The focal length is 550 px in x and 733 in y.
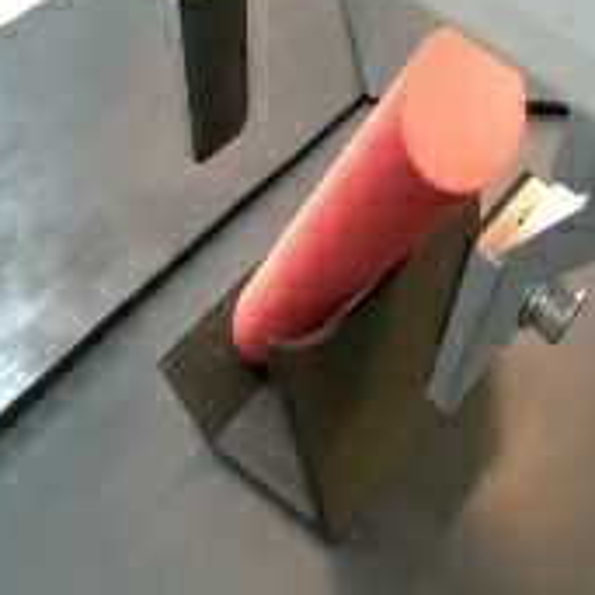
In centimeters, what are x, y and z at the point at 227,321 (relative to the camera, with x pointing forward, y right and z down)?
(27.7, -3.5, 1.0)

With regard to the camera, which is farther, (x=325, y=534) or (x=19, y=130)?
(x=19, y=130)

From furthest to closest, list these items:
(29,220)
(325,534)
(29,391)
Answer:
(29,220) > (29,391) > (325,534)

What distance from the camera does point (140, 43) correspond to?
458 millimetres

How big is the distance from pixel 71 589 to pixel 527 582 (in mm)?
186

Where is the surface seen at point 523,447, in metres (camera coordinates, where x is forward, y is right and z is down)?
(0.212, 0.089, 0.044)

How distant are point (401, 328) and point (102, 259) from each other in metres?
0.249

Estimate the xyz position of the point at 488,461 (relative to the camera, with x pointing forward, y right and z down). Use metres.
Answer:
(0.213, 0.075, 0.048)

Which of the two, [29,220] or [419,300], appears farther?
[29,220]

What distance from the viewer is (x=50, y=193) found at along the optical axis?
38.9 centimetres

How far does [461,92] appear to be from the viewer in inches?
6.18

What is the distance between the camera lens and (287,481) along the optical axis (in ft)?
0.748

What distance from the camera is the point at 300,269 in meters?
0.204

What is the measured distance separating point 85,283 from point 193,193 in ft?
0.324

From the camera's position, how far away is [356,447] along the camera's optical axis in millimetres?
206

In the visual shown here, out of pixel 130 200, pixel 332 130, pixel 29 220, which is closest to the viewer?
pixel 29 220

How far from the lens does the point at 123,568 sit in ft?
0.757

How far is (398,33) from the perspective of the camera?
48.9 cm

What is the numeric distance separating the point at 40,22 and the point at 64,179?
0.113 m

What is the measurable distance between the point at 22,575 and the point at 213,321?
128 mm

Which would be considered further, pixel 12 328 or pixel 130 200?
pixel 130 200

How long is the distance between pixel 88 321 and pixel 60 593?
6.44 inches

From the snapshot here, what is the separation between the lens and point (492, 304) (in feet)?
0.367
